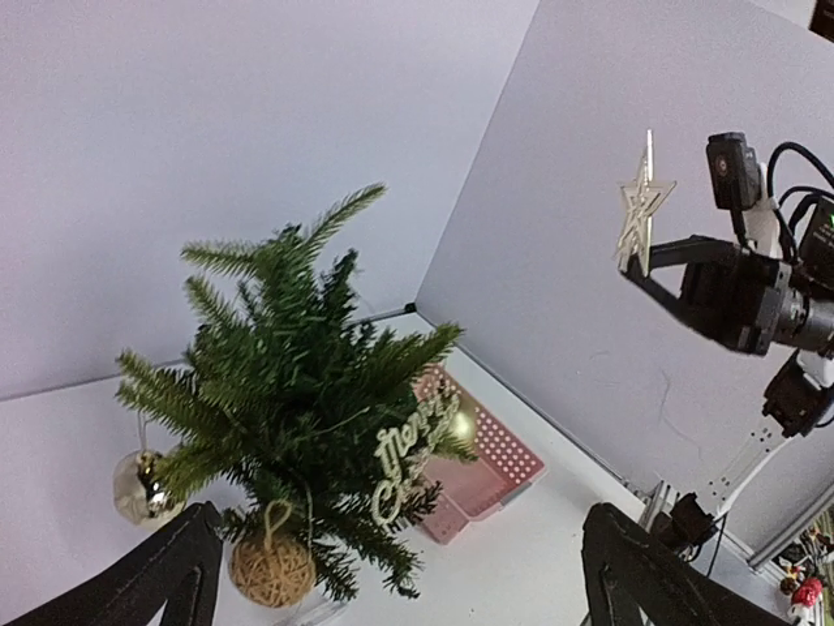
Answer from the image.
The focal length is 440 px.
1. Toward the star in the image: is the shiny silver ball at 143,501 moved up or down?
up
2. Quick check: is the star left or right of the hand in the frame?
right
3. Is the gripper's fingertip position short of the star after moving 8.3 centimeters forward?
Yep
